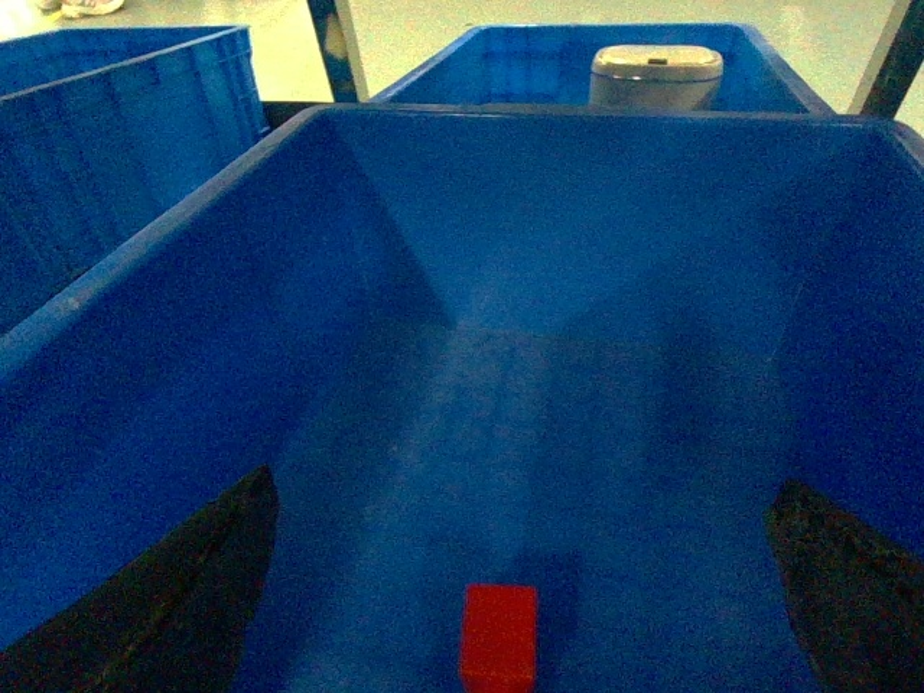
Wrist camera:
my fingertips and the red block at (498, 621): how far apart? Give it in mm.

The gap is 170mm.

